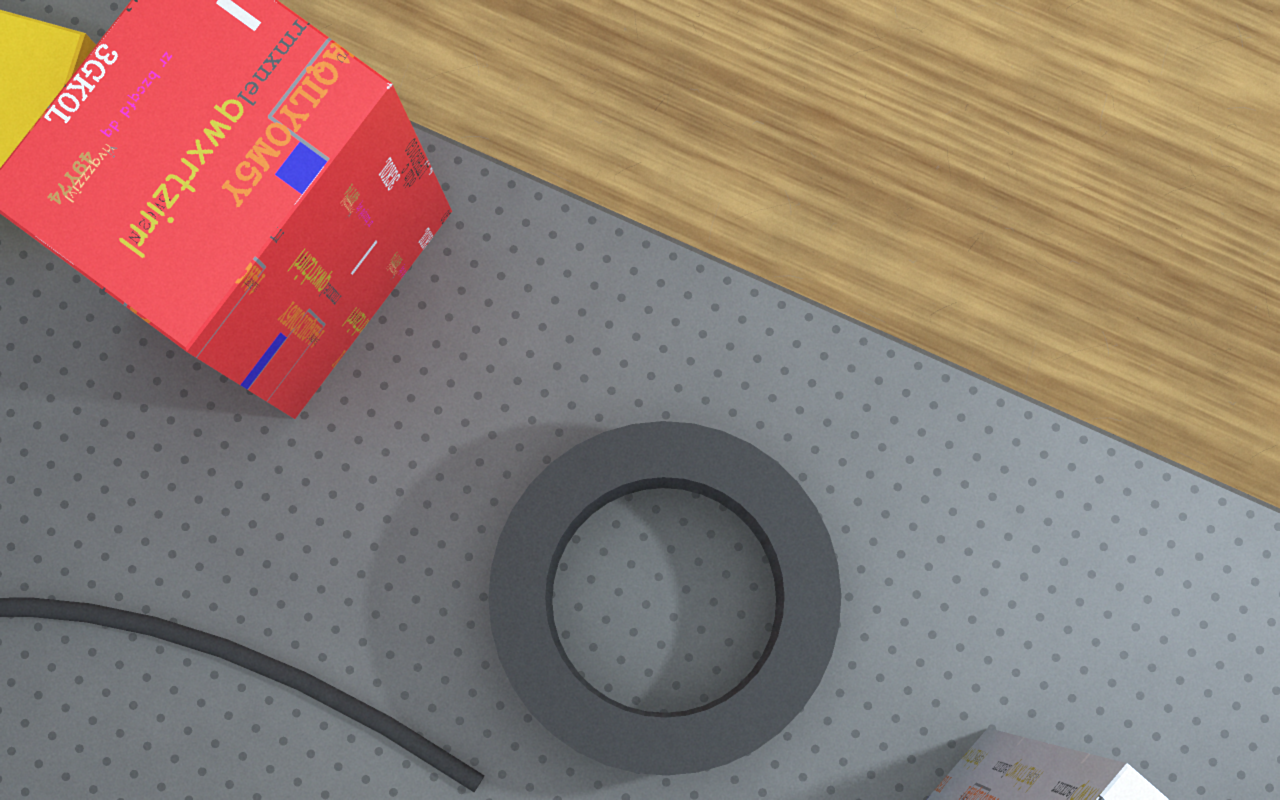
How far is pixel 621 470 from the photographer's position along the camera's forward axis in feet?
2.214

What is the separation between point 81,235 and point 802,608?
25.3 cm

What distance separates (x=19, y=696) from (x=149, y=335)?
13.0 cm

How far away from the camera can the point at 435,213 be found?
0.712m

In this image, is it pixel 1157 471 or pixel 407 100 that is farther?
pixel 407 100

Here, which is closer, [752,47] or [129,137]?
[129,137]

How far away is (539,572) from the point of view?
26.43 inches

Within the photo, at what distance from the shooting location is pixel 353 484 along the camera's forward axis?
723mm

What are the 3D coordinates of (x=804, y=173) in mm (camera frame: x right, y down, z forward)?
(118, -163, 1518)

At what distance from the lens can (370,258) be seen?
67.1cm

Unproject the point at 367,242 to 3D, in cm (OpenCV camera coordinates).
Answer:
(-8.4, -4.9, 65.4)

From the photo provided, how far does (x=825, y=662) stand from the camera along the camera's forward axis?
0.667 meters

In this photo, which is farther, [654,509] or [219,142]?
[654,509]

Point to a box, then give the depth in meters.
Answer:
[231, 187], 0.561 meters

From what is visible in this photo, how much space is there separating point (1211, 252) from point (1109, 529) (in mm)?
841

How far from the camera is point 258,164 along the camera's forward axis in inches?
22.13

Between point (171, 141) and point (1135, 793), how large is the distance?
0.298 metres

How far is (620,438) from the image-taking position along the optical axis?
676 mm
